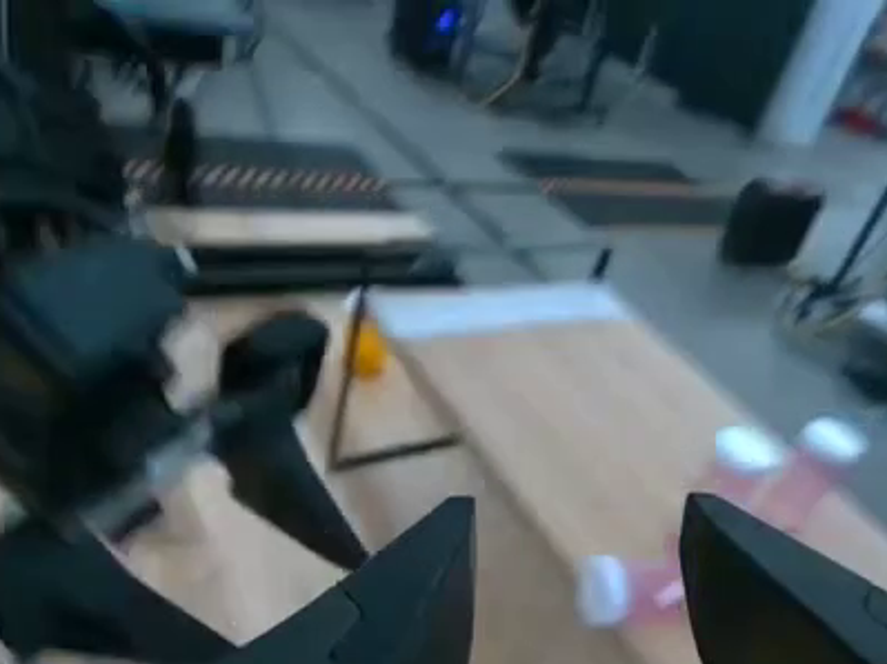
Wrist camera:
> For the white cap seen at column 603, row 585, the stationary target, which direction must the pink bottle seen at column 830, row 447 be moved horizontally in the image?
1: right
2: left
2: left
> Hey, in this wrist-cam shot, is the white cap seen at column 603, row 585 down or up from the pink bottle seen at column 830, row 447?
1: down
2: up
1: down
